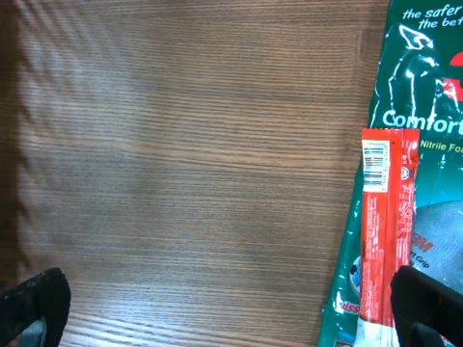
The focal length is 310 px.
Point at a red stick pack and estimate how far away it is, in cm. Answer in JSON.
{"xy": [389, 144], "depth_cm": 19.1}
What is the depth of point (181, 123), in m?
0.221
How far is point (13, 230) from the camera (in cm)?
23.8
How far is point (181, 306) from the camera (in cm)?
22.9
